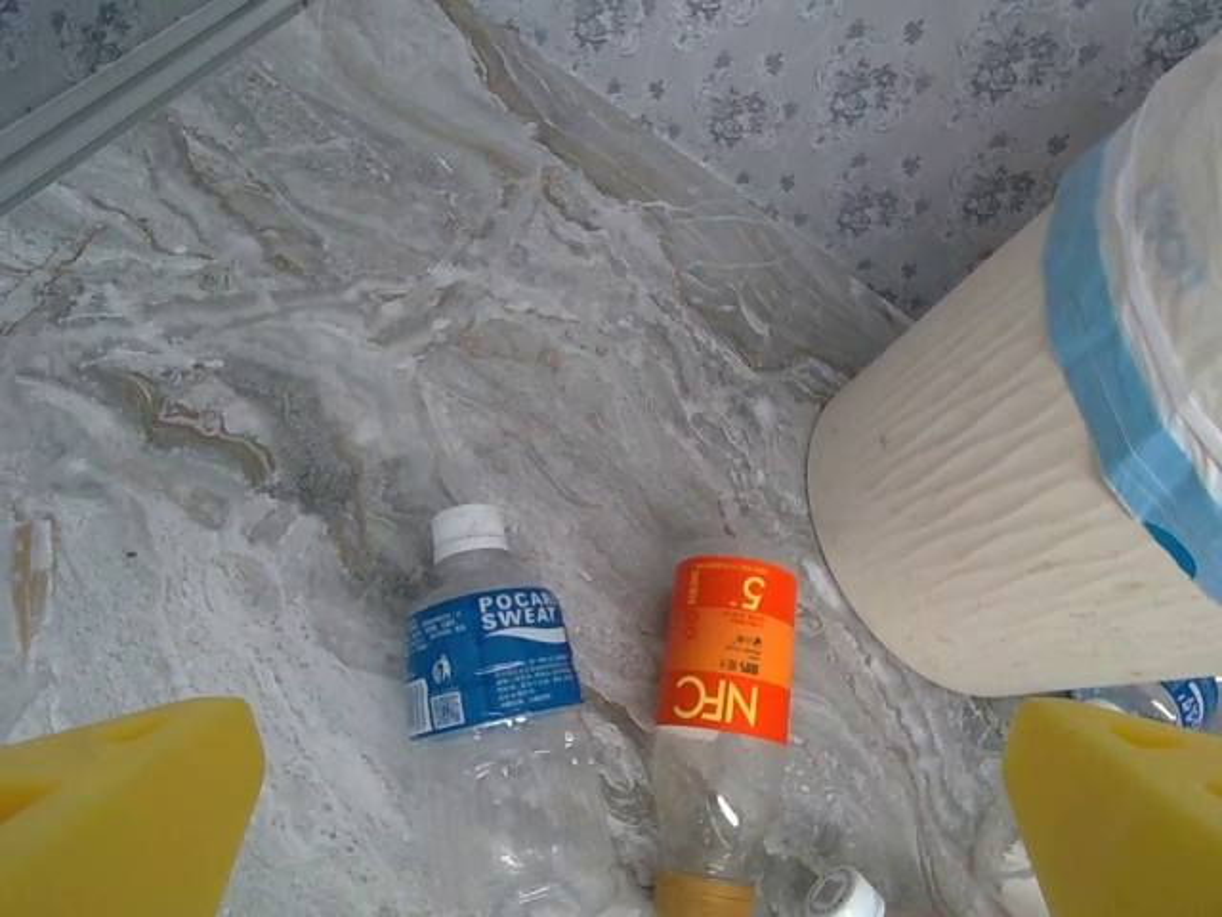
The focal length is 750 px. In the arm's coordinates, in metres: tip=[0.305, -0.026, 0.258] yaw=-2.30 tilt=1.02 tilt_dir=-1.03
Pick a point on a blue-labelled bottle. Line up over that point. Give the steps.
Blue-labelled bottle: pixel (491, 660)
Spot straight below the gripper: (359, 827)
Error right in the picture ≈ 0.030 m
Error up in the picture ≈ 0.054 m
Picture right, in the arm's axes = (cos(yaw), sin(yaw)) = (cos(-2.30), sin(-2.30)) = (-0.666, -0.746)
Picture up, in the arm's axes = (-sin(yaw), cos(yaw)) = (0.746, -0.666)
Move = error right * picture right + error up * picture up = 0.030 * (-0.666, -0.746) + 0.054 * (0.746, -0.666) = (0.020, -0.058) m
Target = tip + move = (0.305, -0.026) + (0.020, -0.058) = (0.325, -0.084) m
Distance to move = sqrt(0.020^2 + (-0.058)^2) = 0.061 m
Lined up already (within 0.02 m)? 0.061 >= 0.02, so no
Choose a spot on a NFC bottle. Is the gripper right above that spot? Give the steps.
NFC bottle: pixel (726, 660)
Spot straight below the gripper: (359, 827)
Error right in the picture ≈ 0.133 m
Error up in the picture ≈ 0.065 m
Picture right, in the arm's axes = (cos(yaw), sin(yaw)) = (cos(-2.30), sin(-2.30)) = (-0.666, -0.746)
Picture up, in the arm's axes = (-sin(yaw), cos(yaw)) = (0.746, -0.666)
Move = error right * picture right + error up * picture up = 0.133 * (-0.666, -0.746) + 0.065 * (0.746, -0.666) = (-0.040, -0.143) m
Target = tip + move = (0.305, -0.026) + (-0.040, -0.143) = (0.265, -0.169) m
Distance to move = sqrt((-0.040)^2 + (-0.143)^2) = 0.148 m
Lined up (within 0.02 m)? 0.148 >= 0.02, so no
